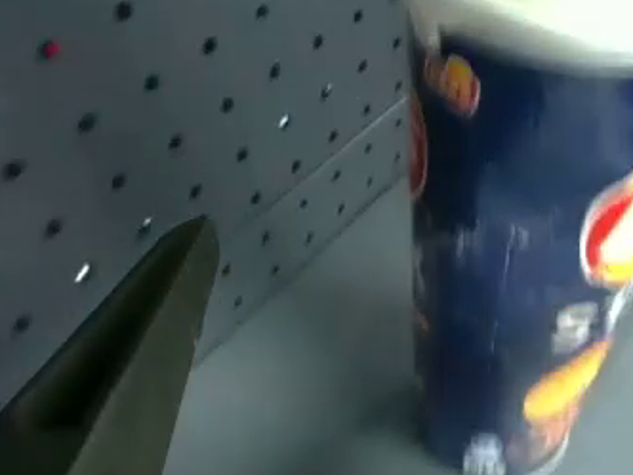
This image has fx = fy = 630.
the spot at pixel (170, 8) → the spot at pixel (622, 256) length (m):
0.150
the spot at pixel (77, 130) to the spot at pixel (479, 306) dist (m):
0.129
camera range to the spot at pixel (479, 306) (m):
0.158
